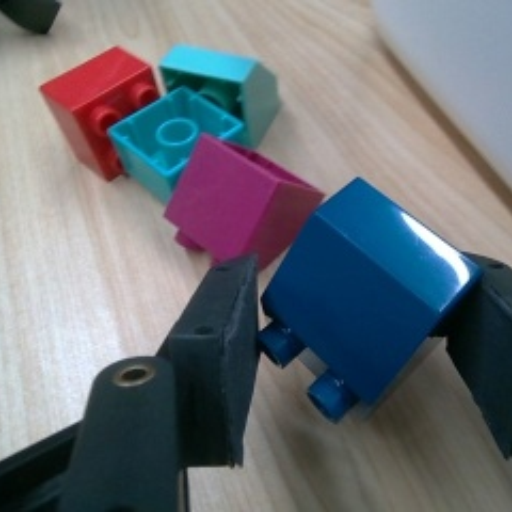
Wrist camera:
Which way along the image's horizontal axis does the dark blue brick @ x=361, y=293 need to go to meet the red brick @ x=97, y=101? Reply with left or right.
left

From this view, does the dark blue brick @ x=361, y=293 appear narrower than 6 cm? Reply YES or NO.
YES

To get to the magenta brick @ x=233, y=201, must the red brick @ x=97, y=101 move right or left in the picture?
right

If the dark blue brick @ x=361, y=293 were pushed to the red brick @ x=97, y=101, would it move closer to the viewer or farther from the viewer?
farther

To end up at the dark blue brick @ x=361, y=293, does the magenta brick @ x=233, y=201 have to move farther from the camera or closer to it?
closer

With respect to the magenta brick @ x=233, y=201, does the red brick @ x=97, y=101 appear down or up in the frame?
up

